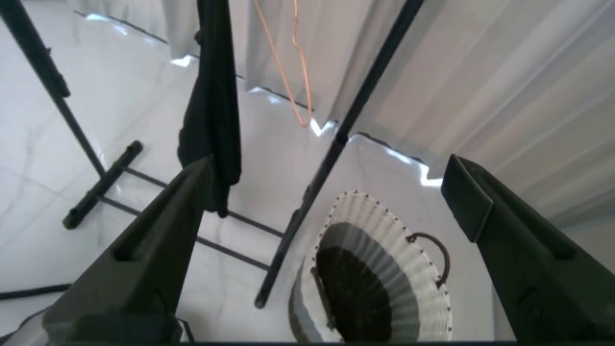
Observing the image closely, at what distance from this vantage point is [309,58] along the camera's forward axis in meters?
1.42

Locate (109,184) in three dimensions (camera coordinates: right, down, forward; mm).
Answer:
(-744, 41, 1176)

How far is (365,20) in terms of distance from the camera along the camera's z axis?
1.07 metres

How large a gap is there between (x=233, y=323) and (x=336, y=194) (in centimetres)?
67.0

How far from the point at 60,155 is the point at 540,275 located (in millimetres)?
1506

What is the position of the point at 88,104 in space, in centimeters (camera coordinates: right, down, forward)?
(-94.2, -30.2, 134.7)

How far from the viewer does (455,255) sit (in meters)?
1.39

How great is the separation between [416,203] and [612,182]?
74.8cm

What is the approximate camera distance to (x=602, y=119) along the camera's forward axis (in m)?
1.07

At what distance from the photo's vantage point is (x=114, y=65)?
1.48 meters

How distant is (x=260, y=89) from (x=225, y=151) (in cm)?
96.6

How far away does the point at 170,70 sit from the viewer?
5.067 ft

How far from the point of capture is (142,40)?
1.60 m

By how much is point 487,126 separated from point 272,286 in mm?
1055

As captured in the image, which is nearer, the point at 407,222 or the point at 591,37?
the point at 591,37

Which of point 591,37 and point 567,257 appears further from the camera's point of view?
point 591,37

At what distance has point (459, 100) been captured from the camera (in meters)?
1.24

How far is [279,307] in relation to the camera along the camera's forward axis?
3.630 ft

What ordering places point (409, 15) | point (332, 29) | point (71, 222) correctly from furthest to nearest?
point (332, 29) → point (71, 222) → point (409, 15)

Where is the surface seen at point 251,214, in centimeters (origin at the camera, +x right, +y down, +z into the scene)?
(-21.6, 16.7, 126.3)

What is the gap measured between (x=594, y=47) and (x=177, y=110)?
61.13 inches

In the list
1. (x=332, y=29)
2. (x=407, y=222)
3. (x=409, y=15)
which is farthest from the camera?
(x=407, y=222)
